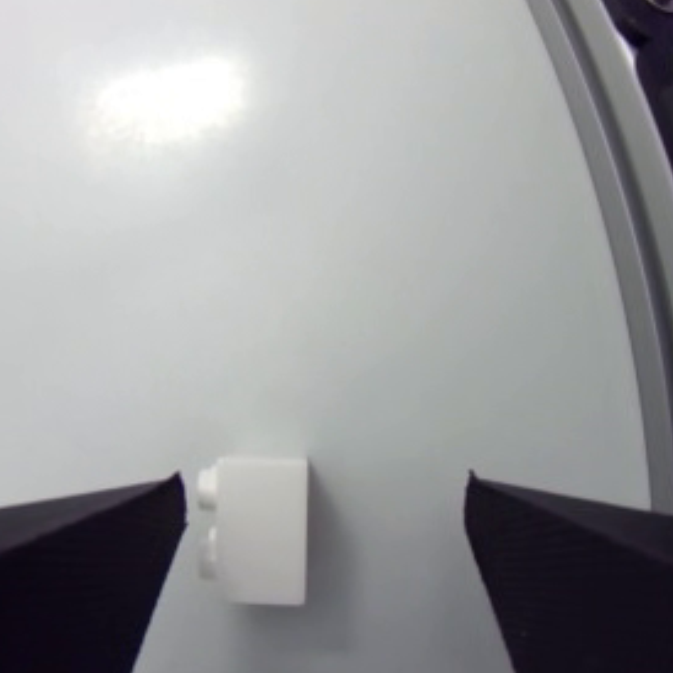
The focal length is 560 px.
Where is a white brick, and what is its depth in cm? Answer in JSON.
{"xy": [256, 529], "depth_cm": 11.1}
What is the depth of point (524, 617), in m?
0.08
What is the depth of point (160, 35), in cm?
16.1
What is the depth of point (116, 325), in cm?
14.6
